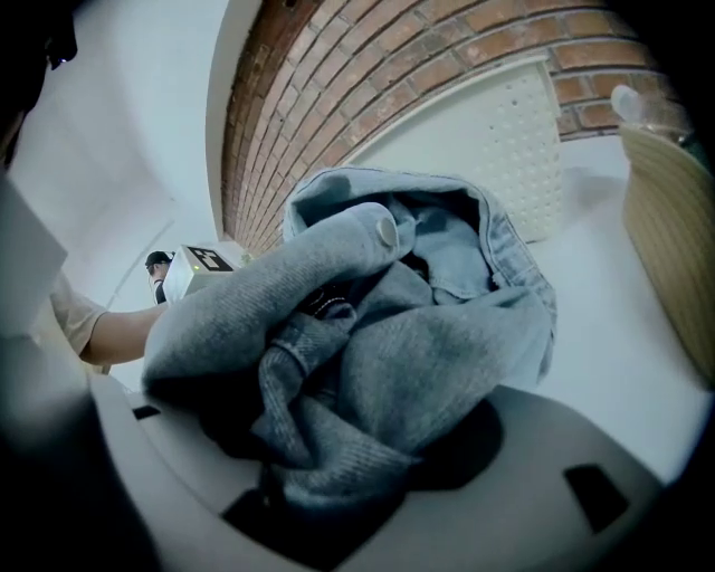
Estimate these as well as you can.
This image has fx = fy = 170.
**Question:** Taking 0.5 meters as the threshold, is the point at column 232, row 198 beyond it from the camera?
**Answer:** Yes.

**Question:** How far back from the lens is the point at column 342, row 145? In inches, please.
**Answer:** 16.5 inches.

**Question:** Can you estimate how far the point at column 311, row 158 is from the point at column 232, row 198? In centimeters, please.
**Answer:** 89.7 centimeters.

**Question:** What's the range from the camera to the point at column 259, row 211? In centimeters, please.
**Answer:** 97.8 centimeters.

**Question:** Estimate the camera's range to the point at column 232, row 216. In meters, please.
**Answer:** 1.270 meters.

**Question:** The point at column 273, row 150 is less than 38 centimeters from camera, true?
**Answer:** No.

